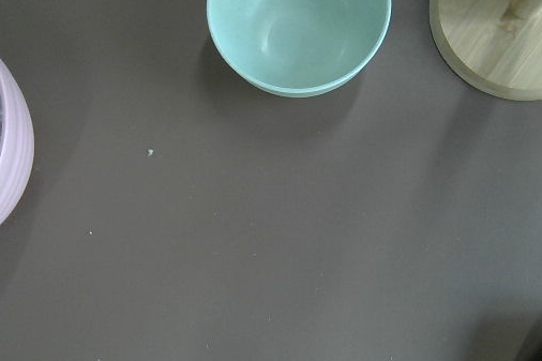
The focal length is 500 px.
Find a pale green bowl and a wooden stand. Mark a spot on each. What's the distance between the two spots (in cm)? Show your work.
Pale green bowl: pixel (296, 26), depth ~ 40.6 cm
Wooden stand: pixel (524, 30), depth ~ 39.5 cm
Gap across the image ~ 18.2 cm
Depth gap = 40.6 - 39.5 = 1.1 cm
Distance = sqrt(gap across the image**2 + depth gap**2) = sqrt(18.2**2 + 1.1**2) = 18.2 cm
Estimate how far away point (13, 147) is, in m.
0.332
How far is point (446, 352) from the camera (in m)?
0.380
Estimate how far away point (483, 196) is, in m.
0.393
